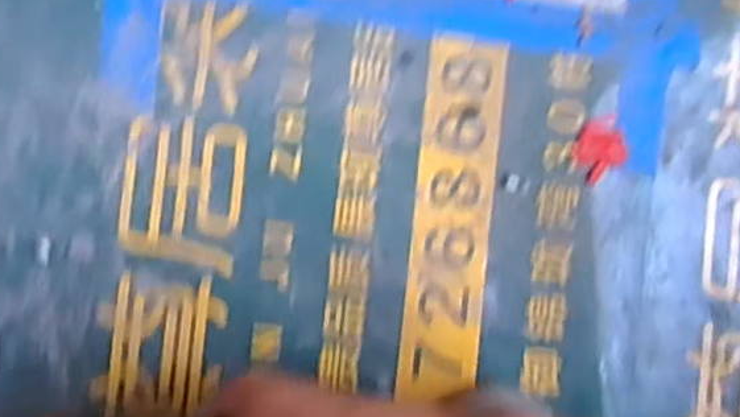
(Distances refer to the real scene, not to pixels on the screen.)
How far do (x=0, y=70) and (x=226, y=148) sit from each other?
18.3 cm

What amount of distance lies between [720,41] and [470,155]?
0.803 ft

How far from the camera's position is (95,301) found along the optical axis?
677 millimetres

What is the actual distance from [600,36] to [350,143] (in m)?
0.234

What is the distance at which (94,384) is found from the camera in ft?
2.237

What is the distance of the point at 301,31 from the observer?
657 mm

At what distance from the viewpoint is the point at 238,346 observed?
2.245 ft

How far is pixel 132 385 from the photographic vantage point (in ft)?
2.242

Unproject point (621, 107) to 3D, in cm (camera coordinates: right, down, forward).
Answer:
(21.8, -8.7, 67.1)

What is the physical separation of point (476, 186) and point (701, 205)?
0.657 ft

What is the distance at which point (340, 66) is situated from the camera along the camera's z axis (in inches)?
26.00

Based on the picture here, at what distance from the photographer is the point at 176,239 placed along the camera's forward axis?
0.676 metres

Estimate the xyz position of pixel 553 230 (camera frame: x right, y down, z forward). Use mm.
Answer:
(158, 17, 680)

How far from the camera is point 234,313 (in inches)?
26.83

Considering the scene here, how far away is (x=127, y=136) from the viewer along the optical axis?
2.179 feet

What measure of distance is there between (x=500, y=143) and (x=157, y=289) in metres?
0.303

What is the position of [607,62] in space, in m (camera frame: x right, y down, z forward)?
(0.205, -0.126, 0.667)

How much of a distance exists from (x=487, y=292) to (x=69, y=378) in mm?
340
